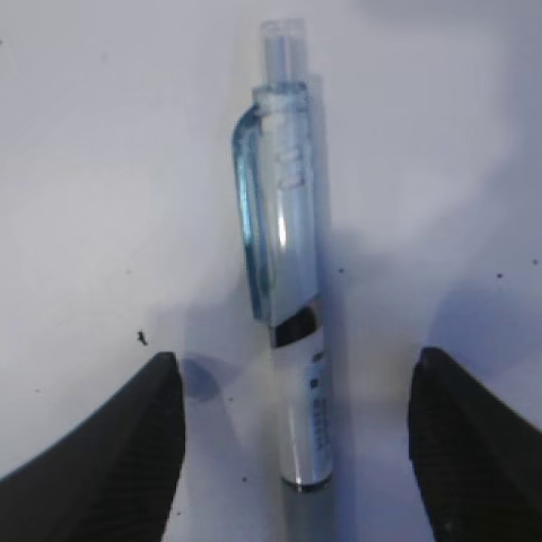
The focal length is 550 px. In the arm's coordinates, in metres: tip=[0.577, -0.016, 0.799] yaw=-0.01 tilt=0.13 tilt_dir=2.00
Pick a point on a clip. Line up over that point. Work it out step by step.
Clip: pixel (252, 248)
Going straight down, the gripper lands at: (293, 366)
Error right in the image ≈ -0.008 m
Error up in the image ≈ 0.026 m
Image right, in the arm's axes = (cos(yaw), sin(yaw)) = (cos(-0.01), sin(-0.01)) = (1.000, -0.010)
Image up, in the arm's axes = (-sin(yaw), cos(yaw)) = (0.010, 1.000)
Move = error right * image right + error up * image up = -0.008 * (1.000, -0.010) + 0.026 * (0.010, 1.000) = (-0.008, 0.026) m
Target = tip + move = (0.577, -0.016) + (-0.008, 0.026) = (0.569, 0.010) m
Distance to move = sqrt((-0.008)^2 + 0.026^2) = 0.027 m
Lined up before moving (within 0.02 m)? 0.027 >= 0.02, so no
